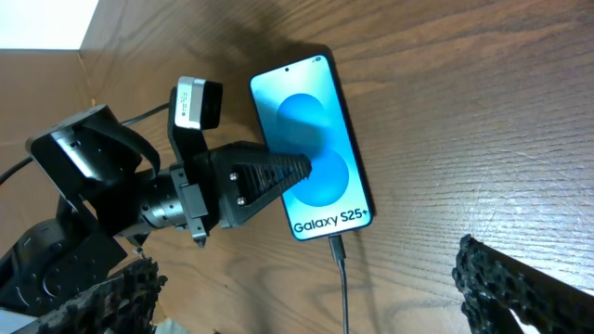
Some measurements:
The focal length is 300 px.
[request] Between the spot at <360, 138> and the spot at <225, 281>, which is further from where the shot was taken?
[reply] the spot at <225, 281>
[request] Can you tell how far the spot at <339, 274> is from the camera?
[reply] 12.8 inches
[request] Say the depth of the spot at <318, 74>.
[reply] 10.3 inches
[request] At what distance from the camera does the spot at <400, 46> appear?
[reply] 8.6 inches
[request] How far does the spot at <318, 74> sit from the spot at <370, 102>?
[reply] 2.1 inches
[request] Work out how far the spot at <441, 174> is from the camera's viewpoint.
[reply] 8.7 inches
